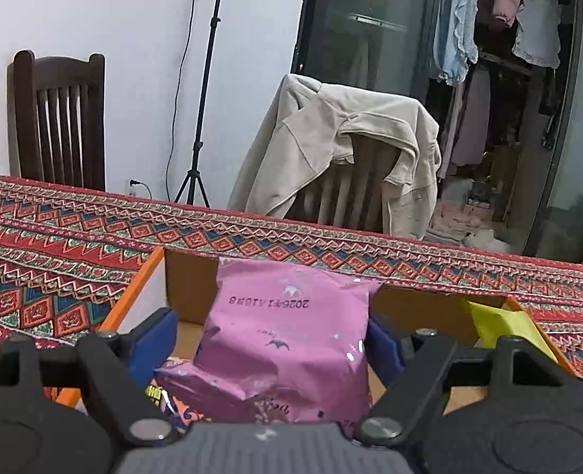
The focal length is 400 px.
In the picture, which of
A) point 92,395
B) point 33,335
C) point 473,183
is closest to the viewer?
point 92,395

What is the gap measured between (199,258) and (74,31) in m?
0.831

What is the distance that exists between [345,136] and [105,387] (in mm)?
1101

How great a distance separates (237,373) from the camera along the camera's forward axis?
0.389 ft

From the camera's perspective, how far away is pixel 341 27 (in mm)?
1774

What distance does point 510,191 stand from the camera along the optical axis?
352.8 centimetres

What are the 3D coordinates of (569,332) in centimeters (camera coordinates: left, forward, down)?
(-37.3, 42.2, 13.2)

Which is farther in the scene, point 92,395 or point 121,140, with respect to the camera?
point 121,140

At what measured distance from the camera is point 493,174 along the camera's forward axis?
360.2cm

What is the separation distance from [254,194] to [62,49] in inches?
25.81

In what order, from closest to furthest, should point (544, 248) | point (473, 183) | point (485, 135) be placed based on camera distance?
point (544, 248)
point (485, 135)
point (473, 183)

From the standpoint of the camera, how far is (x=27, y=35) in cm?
59.7

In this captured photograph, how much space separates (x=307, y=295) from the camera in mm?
141

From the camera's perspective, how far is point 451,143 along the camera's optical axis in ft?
9.661

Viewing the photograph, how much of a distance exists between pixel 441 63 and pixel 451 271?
2.189 meters

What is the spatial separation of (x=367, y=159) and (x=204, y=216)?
2.296 ft

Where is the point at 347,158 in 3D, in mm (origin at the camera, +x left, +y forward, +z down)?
(-163, 1113, -225)

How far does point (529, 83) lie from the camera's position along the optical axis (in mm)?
3208

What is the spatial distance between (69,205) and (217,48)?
1306 millimetres

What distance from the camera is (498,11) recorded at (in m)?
2.033

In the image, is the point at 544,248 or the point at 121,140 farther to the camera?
the point at 544,248

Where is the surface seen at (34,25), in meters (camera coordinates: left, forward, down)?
(0.533, 0.605, -0.438)

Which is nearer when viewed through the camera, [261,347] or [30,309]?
[261,347]
